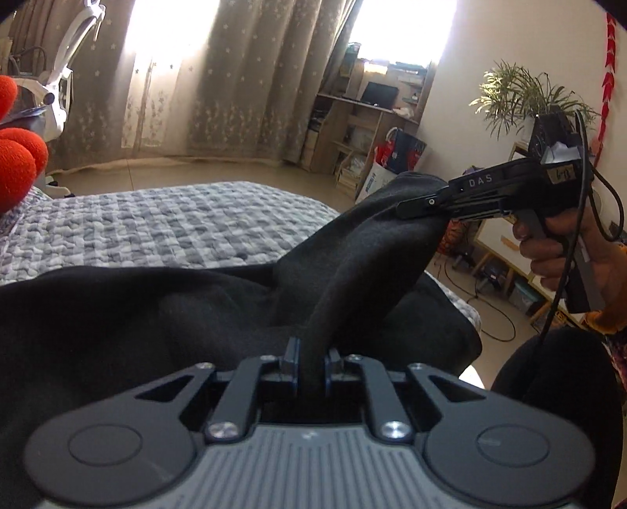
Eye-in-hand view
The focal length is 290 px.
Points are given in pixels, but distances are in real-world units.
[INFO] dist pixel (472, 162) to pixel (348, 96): 1367 mm
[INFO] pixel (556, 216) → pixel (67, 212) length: 601 mm
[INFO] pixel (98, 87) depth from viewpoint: 1184 mm
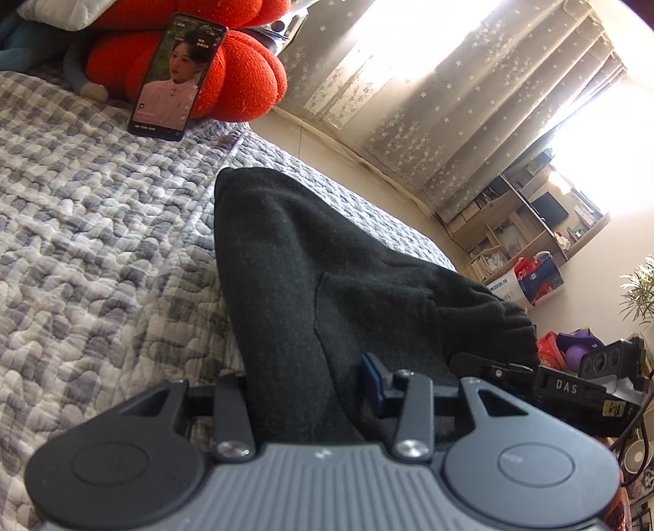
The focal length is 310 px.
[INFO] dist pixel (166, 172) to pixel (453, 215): 2542 mm
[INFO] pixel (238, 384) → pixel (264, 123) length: 1835 mm
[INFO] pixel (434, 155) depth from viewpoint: 2039 mm
